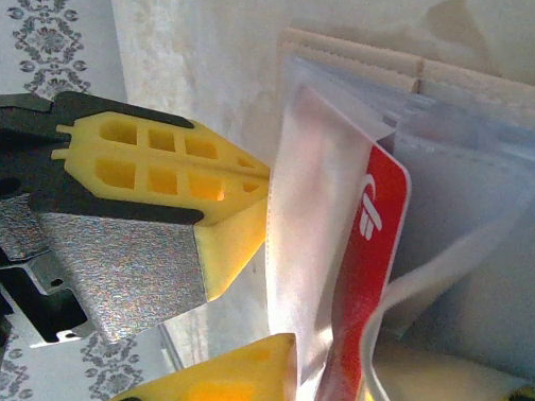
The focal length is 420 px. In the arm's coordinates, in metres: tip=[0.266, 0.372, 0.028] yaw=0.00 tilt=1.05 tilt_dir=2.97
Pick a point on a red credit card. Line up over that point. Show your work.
Red credit card: at (382, 207)
Going straight down, the gripper lands at: (331, 353)
Gap right in the image ≈ 0.010 m
Gap up in the image ≈ 0.037 m
Image right, in the arm's axes = (cos(yaw), sin(yaw)) = (cos(0.00), sin(0.00)) = (1.000, 0.000)
Image up, in the arm's axes = (-sin(yaw), cos(yaw)) = (0.000, 1.000)
Move = gap right · image right + gap up · image up = 0.010 · (1.000, 0.000) + 0.037 · (0.000, 1.000) = (0.010, 0.037) m
Target = tip + move = (0.266, 0.372) + (0.010, 0.037) = (0.276, 0.409) m
Distance to move = √(0.010² + 0.037²) = 0.038 m
Lined up before moving (within 0.02 m)? 0.038 ≥ 0.02, so no
